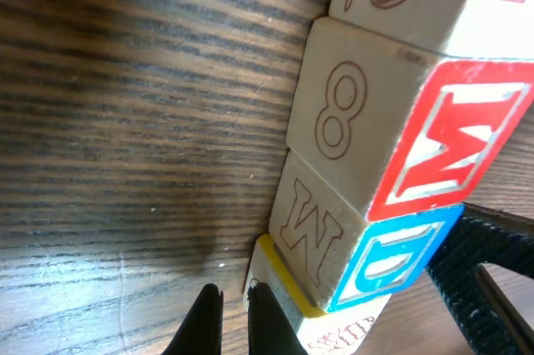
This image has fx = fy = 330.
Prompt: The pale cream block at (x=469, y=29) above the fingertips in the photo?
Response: yes

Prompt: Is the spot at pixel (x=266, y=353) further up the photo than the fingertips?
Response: no

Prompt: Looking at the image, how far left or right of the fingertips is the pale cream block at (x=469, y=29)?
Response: 3.3 cm to the right

